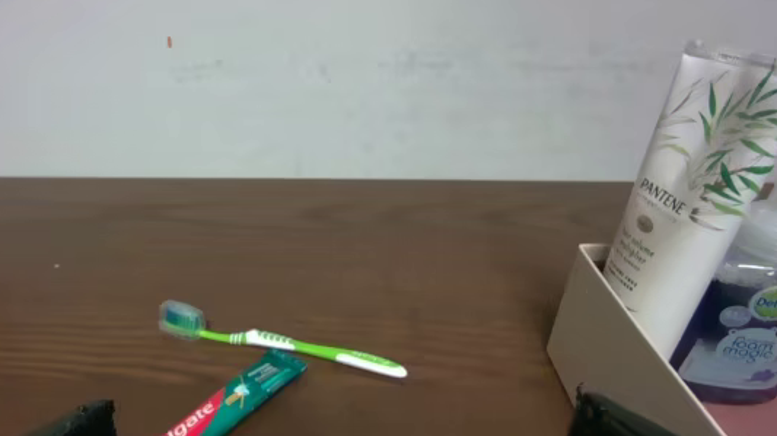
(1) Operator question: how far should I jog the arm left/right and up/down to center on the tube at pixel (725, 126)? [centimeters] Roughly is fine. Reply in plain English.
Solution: Before approaching the tube at pixel (725, 126), the arm must first move 18 centimetres right and 3 centimetres up.
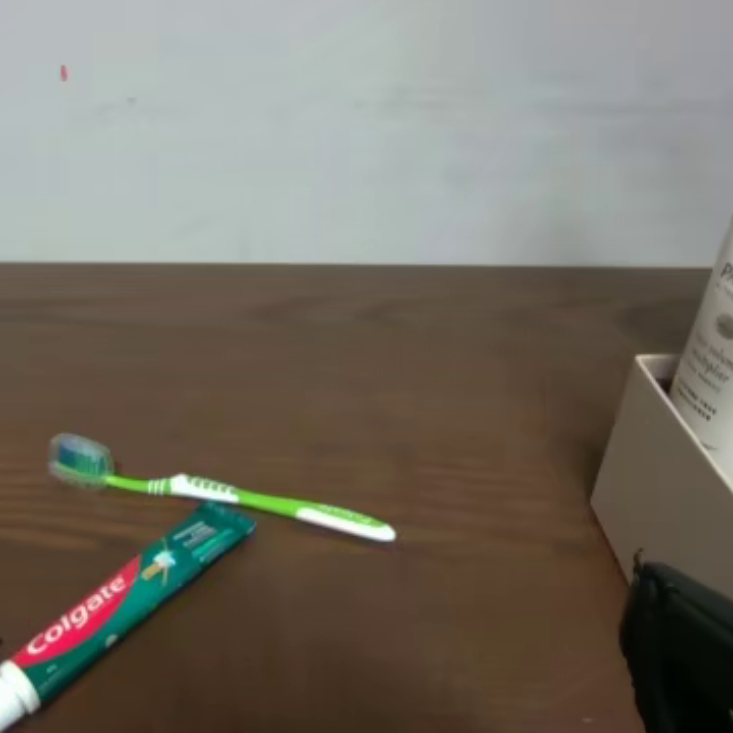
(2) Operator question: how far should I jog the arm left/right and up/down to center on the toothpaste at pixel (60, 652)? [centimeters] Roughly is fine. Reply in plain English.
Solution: Before approaching the toothpaste at pixel (60, 652), the arm must first move 9 centimetres left and 14 centimetres down.
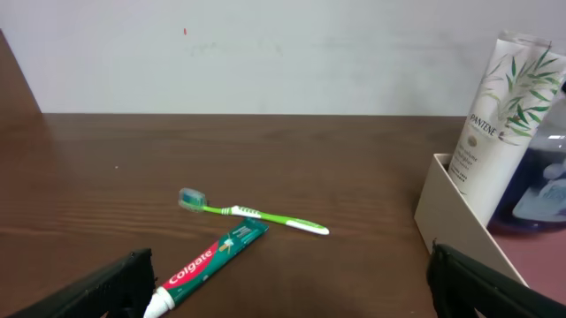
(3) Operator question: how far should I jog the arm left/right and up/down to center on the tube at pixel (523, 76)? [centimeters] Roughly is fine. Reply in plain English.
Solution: Before approaching the tube at pixel (523, 76), the arm must first move 18 centimetres right and 4 centimetres up.
